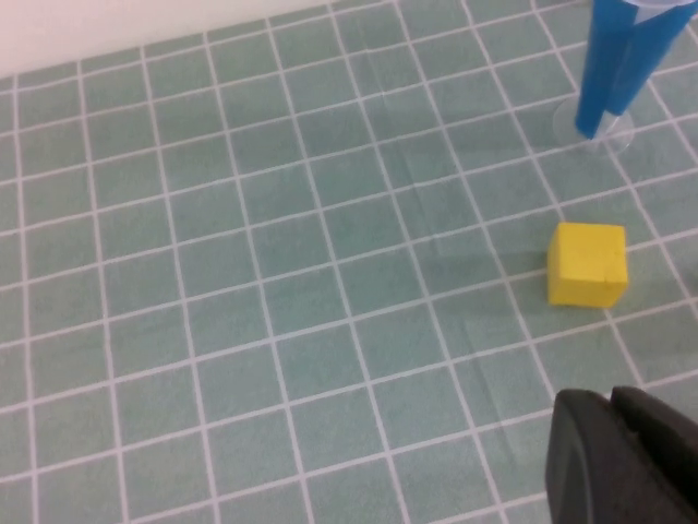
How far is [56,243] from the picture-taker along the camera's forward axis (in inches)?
17.80

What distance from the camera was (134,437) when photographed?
1.272ft

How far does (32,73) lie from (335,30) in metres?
0.241

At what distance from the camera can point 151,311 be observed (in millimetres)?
424

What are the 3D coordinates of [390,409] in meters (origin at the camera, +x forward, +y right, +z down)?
(0.384, 0.023, 0.081)

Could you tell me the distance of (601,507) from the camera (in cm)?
7.8

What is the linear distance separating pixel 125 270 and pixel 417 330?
0.642 feet

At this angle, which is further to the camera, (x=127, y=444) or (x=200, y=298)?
(x=200, y=298)

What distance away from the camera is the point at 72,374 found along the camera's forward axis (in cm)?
40.8

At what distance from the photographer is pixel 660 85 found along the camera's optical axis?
1.567 feet

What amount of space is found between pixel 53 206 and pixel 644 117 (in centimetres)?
41.6

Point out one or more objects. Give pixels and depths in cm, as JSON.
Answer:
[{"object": "dark blue cone", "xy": [621, 60], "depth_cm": 37.4}, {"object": "yellow cube", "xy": [588, 265], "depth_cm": 37.5}]

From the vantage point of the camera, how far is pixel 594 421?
99 mm

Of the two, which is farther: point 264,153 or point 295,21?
point 295,21

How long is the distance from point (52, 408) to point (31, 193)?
163 millimetres

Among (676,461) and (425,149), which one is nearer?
(676,461)

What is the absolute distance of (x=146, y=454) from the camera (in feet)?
1.256

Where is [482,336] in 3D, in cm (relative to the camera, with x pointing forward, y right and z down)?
(40.0, 7.9, 4.0)
